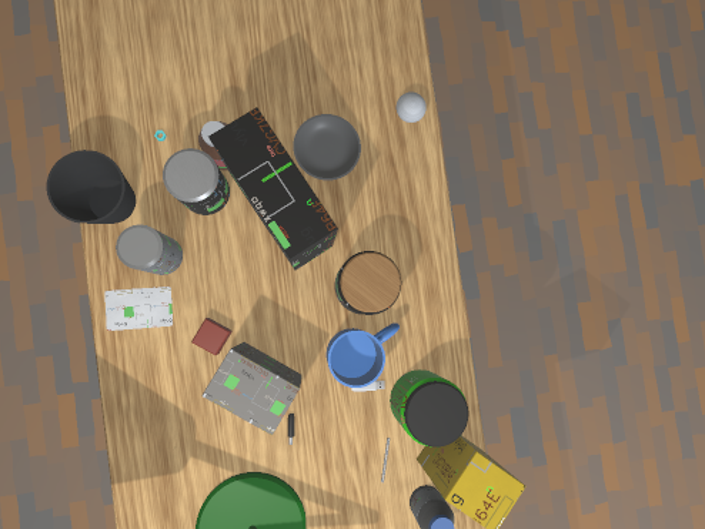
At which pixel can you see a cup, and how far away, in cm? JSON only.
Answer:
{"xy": [90, 188], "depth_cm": 92.9}

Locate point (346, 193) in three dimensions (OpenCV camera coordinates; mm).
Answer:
(-8, -102, 959)

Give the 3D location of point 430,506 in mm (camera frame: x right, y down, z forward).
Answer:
(100, 310, 848)

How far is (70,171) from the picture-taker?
2.835ft

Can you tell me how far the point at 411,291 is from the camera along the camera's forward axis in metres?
0.955

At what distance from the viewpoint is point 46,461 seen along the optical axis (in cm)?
168.4

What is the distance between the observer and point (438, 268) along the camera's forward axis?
3.149 ft

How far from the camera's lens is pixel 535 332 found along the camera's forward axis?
5.836 ft

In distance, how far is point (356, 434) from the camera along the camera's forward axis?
3.074 ft

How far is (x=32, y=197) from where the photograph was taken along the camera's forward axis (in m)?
1.725

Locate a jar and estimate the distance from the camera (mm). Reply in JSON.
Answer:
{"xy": [368, 283], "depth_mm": 828}

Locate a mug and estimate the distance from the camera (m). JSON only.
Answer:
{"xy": [358, 355], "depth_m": 0.940}

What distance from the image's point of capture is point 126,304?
0.930 meters

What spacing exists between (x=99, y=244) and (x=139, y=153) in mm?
136
